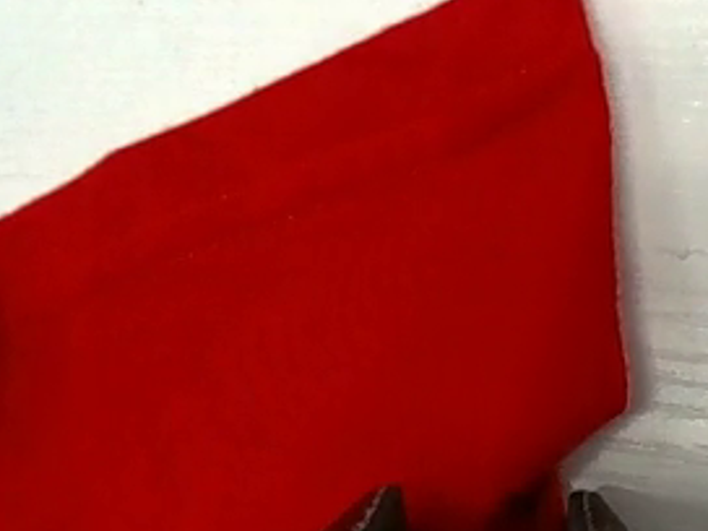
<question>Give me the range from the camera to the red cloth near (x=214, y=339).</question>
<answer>roughly 17.2 centimetres</answer>
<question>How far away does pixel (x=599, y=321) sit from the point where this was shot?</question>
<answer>roughly 14.1 centimetres</answer>
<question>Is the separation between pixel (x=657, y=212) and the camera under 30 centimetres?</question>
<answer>yes</answer>
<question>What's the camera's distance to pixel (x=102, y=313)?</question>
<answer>roughly 18.3 centimetres</answer>
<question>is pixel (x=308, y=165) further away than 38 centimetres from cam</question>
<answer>no</answer>
